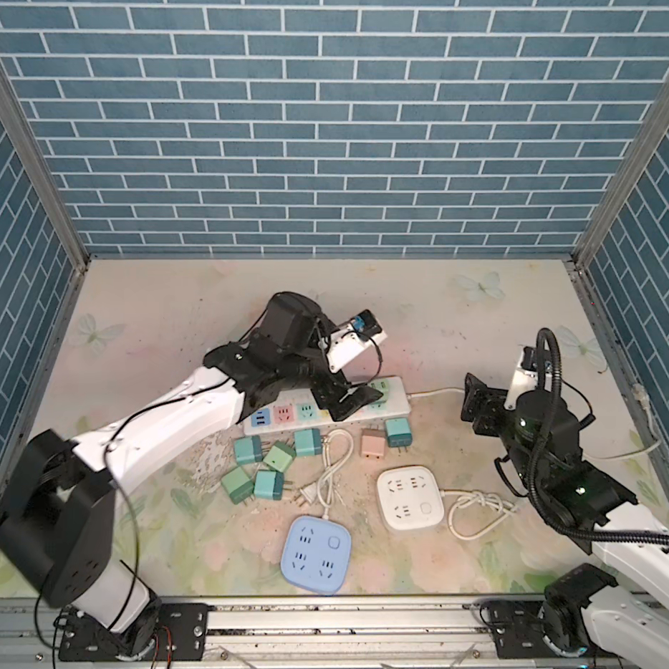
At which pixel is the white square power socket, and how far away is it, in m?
(410, 496), 0.857 m
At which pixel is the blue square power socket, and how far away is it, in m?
(315, 556), 0.796 m
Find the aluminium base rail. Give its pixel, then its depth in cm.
(282, 655), 74.5 cm
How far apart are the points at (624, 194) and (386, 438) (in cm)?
73.4
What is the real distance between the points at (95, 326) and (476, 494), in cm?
81.3
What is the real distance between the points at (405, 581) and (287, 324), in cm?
46.1
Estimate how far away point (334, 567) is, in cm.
78.7
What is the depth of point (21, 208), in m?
1.033
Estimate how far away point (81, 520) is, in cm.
42.5
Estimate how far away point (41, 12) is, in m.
0.858
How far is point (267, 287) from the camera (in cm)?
119.0
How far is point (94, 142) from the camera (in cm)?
103.5
